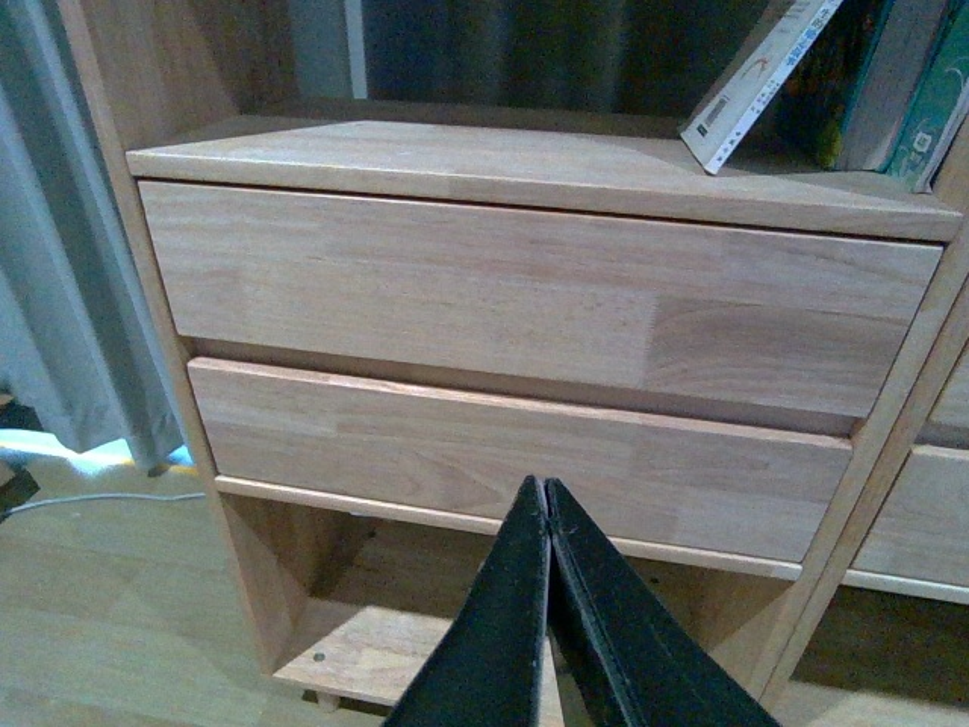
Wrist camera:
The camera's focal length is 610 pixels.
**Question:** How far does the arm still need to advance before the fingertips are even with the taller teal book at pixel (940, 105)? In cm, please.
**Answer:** approximately 33.5 cm

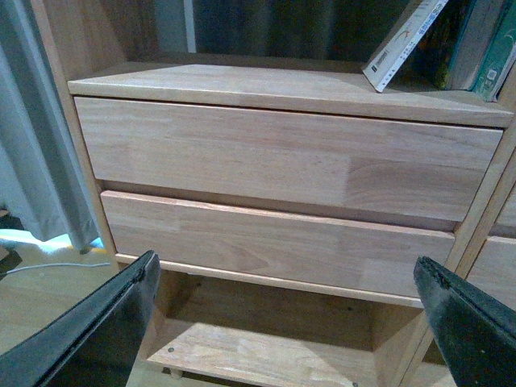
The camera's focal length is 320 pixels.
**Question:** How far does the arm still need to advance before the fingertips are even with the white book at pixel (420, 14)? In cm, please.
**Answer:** approximately 38.0 cm

